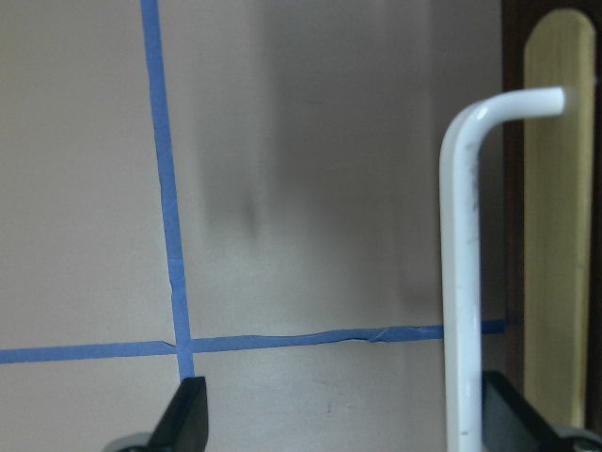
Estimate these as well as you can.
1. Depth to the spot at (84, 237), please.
About 28.1 centimeters
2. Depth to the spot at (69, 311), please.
About 28.8 centimeters
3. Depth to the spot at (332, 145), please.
About 27.9 centimeters
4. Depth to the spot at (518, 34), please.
About 16.5 centimeters
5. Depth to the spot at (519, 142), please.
About 16.2 centimeters
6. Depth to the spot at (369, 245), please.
About 29.0 centimeters
